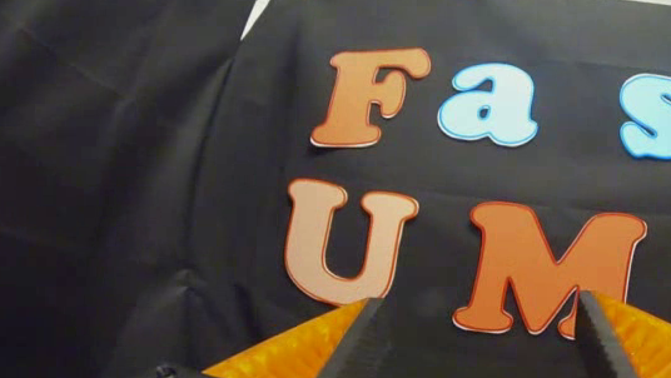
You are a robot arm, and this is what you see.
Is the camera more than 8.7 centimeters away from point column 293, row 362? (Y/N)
Y
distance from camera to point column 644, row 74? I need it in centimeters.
50.2
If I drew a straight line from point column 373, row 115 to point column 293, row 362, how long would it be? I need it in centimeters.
61.4
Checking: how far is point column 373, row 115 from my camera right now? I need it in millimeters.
687
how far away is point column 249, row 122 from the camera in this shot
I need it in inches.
28.7
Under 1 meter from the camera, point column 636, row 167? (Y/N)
Y
